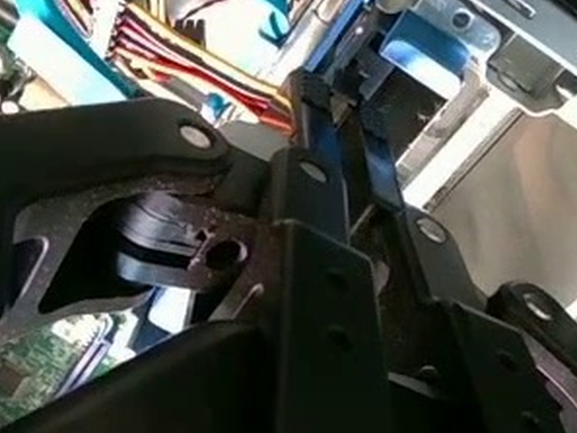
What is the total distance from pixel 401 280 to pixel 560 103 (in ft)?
0.193

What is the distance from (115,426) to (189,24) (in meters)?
0.252

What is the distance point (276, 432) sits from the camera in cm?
6.9

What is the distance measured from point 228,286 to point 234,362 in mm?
35

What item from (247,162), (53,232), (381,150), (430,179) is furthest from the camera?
(430,179)

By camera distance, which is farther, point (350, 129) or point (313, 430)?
point (350, 129)

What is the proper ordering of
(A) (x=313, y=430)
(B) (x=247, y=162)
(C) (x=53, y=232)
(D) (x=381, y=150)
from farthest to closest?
(D) (x=381, y=150) > (B) (x=247, y=162) > (C) (x=53, y=232) > (A) (x=313, y=430)

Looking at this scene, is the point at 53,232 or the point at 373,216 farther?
the point at 373,216

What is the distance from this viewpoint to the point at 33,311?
0.101 m

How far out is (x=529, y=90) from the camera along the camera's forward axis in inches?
6.17

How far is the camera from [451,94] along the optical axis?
148 mm

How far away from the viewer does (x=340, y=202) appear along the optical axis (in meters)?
0.120

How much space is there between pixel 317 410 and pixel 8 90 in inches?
11.12

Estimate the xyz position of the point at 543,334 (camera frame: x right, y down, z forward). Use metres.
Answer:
(0.038, 0.018, 0.116)

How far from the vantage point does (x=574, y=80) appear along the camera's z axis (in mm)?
150

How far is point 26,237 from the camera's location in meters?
0.088

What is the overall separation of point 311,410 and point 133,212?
0.046m

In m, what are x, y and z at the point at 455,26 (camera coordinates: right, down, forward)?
(0.031, -0.036, 0.143)

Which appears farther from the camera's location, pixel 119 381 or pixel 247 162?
pixel 247 162

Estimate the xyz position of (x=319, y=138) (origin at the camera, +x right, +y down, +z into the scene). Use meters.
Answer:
(0.006, -0.014, 0.137)

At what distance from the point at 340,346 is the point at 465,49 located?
83 millimetres

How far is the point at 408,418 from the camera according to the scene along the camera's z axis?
8.9 cm

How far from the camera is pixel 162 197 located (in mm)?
107
